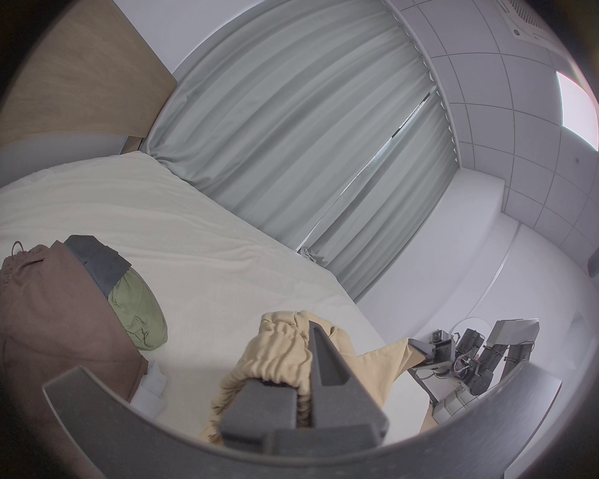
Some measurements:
Measure how far the surface at (x=180, y=125) and the surface at (x=294, y=237) are from each other. Measure in feet.
3.9 feet

How far away does the surface at (x=361, y=191) sit from the point where this was shot, in feet?
4.6 feet

how far away is the surface at (x=180, y=125) from the camera in this shot
Measure in feet.
2.3 feet

How far is the surface at (x=415, y=225) from where the picture was taken, in feet?
6.2 feet

Depth to the surface at (x=294, y=237), please. Measure in feet.
4.6 feet

Tell me the distance between the camera and the surface at (x=289, y=100). Measure in feet.
2.8 feet

